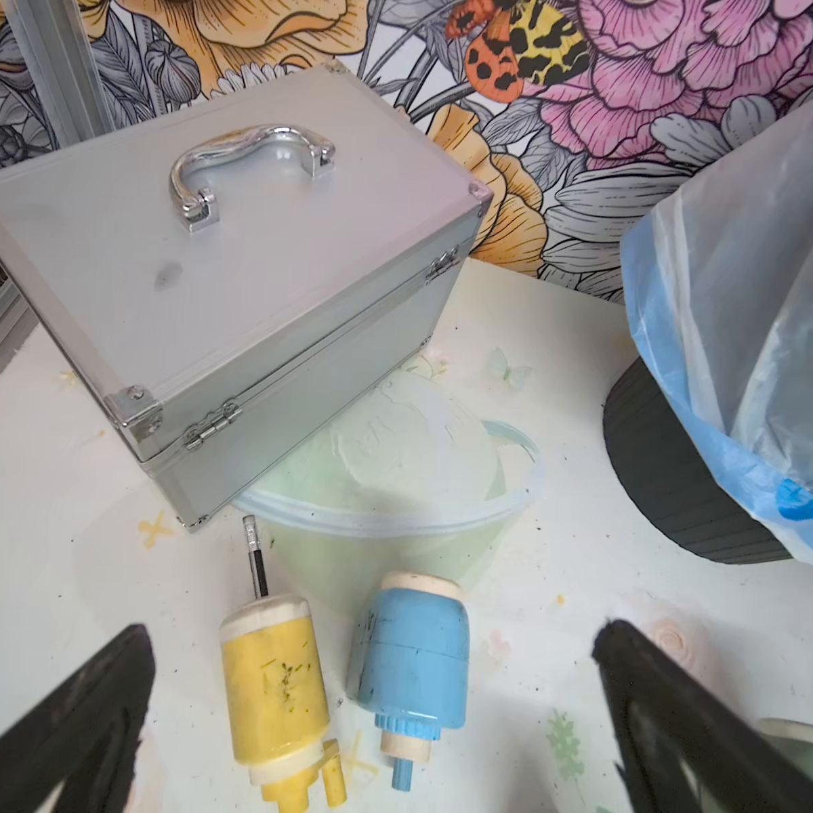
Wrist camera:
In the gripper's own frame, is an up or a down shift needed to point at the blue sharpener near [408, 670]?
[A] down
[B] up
[A]
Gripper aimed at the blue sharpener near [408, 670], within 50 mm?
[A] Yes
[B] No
[B]
